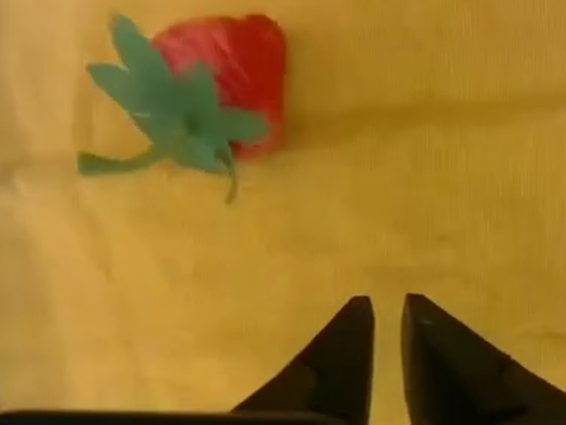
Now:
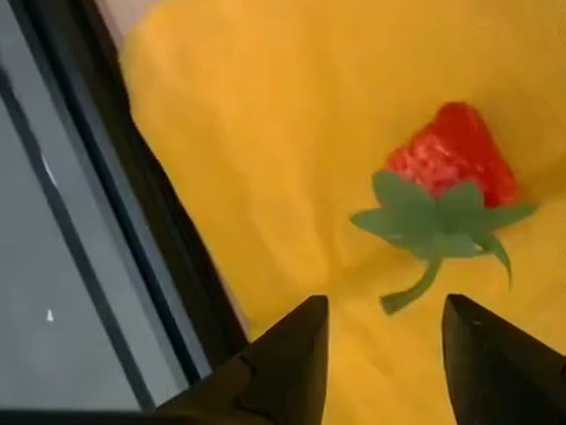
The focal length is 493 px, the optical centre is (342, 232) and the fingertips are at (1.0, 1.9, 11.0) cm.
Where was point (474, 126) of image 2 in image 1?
[268, 41]
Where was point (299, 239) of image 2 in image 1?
[51, 96]
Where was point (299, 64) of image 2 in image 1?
out of view
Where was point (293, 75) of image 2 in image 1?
out of view
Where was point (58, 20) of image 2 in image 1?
out of view
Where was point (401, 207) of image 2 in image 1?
[146, 78]
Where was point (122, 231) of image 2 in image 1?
out of view
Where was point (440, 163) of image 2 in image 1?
[211, 53]
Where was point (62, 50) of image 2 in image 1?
out of view
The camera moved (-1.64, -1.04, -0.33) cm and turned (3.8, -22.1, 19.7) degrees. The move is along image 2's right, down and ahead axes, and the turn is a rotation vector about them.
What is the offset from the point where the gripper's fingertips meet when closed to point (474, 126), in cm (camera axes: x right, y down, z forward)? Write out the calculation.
In image 1: (268, 41)
Lens distortion: small
Corrected for the turn = (268, 41) rotated by (-3.8, 22.1, -19.7) degrees = (403, 81)
Parallax in x = 403 − 474 = -71 px
Pixels from centre = 403 − 342 = 61 px
Depth = (focal length × move right − pixels from centre × move ahead) ÷ parallax = (493 × (-1.64) − 61 × (-0.33)) ÷ (-71) = (-808.52 − (-20.13)) ÷ (-71) = -788.39 ÷ (-71) = 11.1 cm
Right of the camera = (x − centre x) × depth ÷ focal length = (474 − 342) × 11.1 ÷ 493 = 3.0 cm
Down from the camera = (y − centre y) × depth ÷ focal length = (126 − 232) × 11.1 ÷ 493 = -2.4 cm
From the fingertips = (right, down, depth) − fingertips = (3.0, -2.4, 11.1) − (1.0, 1.9, 11.0) = (2.0, -4.3, 0.1) cm
Between the fingers? no
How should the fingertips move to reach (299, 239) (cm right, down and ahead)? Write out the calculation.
In image 1: (51, 96)
Lens distortion: small
Corrected for the turn = (51, 96) rotated by (-3.8, 22.1, -19.7) degrees = (249, 207)
Parallax in x = 249 − 299 = -50 px
Pixels from centre = 249 − 342 = -93 px
Depth = (focal length × move right − pixels from centre × move ahead) ÷ parallax = (493 × (-1.64) − (-93) × (-0.33)) ÷ (-50) = (-808.52 − 30.69) ÷ (-50) = -839.21 ÷ (-50) = 16.8 cm
Right of the camera = (x − centre x) × depth ÷ focal length = (299 − 342) × 16.8 ÷ 493 = -1.5 cm
Down from the camera = (y − centre y) × depth ÷ focal length = (239 − 232) × 16.8 ÷ 493 = 0.2 cm
From the fingertips = (right, down, depth) − fingertips = (-1.5, 0.2, 16.8) − (1.0, 1.9, 11.0) = (-2.5, -1.7, 5.8) cm
Between the fingers? no
